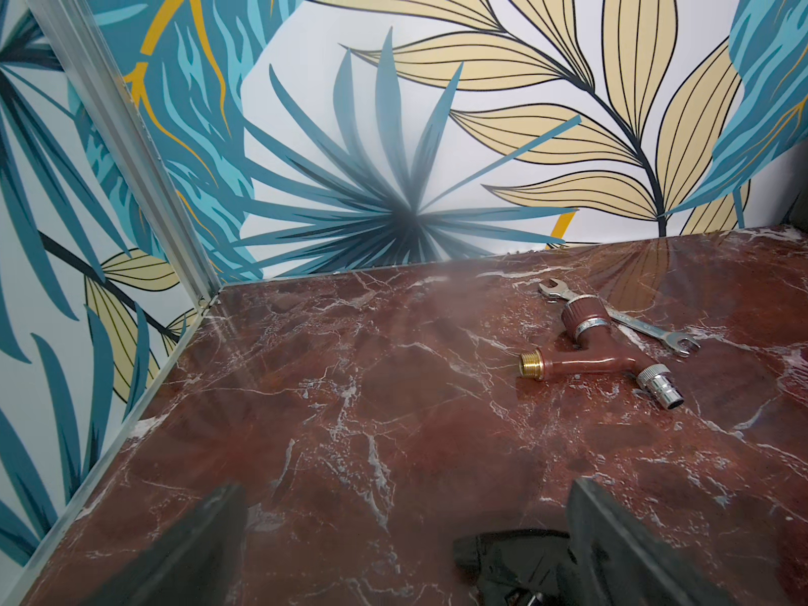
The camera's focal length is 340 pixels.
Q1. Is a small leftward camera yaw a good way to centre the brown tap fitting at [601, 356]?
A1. No

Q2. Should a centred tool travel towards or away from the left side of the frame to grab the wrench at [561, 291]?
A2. Away from

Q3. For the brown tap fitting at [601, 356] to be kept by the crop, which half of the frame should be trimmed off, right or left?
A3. Left

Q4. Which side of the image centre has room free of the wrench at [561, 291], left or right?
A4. Left

